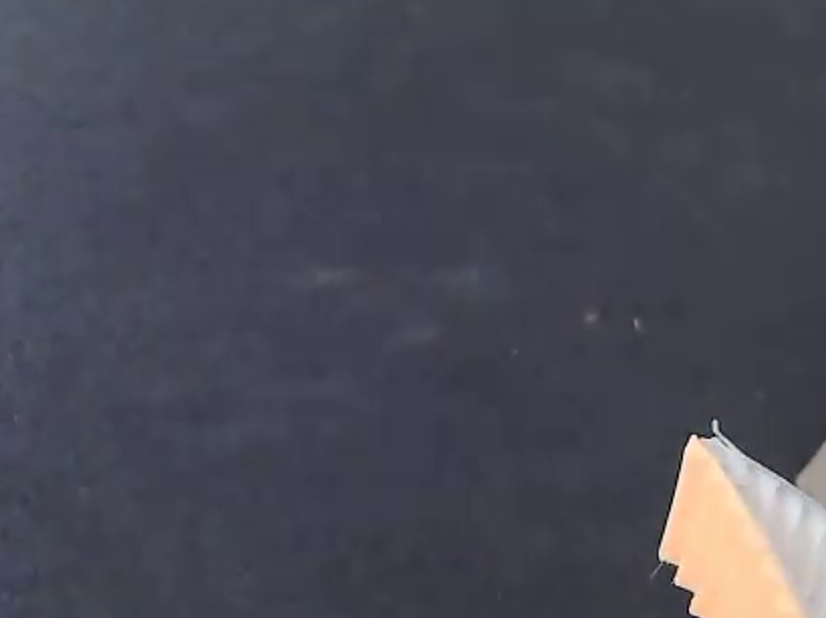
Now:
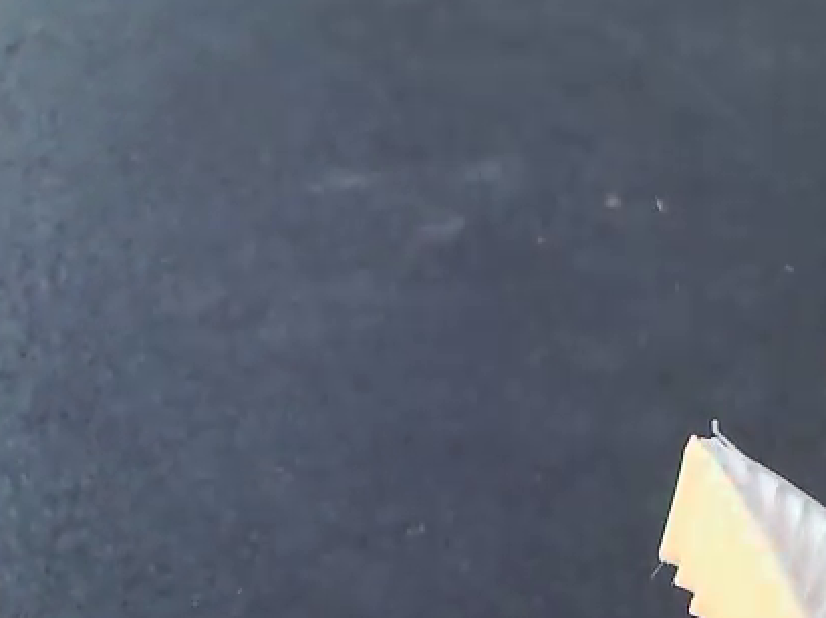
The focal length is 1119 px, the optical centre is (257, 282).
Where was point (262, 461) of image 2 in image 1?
[222, 562]
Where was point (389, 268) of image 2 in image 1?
[359, 373]
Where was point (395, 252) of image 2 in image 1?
[367, 356]
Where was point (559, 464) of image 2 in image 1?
[516, 583]
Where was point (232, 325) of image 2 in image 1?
[198, 419]
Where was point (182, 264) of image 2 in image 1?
[150, 352]
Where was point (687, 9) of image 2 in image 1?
[678, 115]
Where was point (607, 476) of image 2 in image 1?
[562, 597]
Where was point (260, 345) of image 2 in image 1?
[226, 442]
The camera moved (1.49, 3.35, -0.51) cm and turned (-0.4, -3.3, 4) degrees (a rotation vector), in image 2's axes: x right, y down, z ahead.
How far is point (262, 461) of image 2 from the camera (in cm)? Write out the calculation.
Match in image 1: (222, 562)
Lens distortion: too large to triangulate
Depth ~ 39.1 cm
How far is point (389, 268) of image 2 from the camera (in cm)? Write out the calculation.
Match in image 1: (359, 373)
Lens distortion: small
Without the rotation = (359, 373) rotated by (0.4, 3.3, -4) degrees = (430, 356)
Parallax in y = 356 - 268 = 88 px
Pixels from centre = 356 - 282 = 74 px
Depth = (focal length * move down - pixels from centre * move ahead) / parallax = (1119 * 3.35 - 74 * (-0.51)) / 88 = (3748.65 - (-37.74)) / 88 = 3786.39 / 88 = 43.0 cm
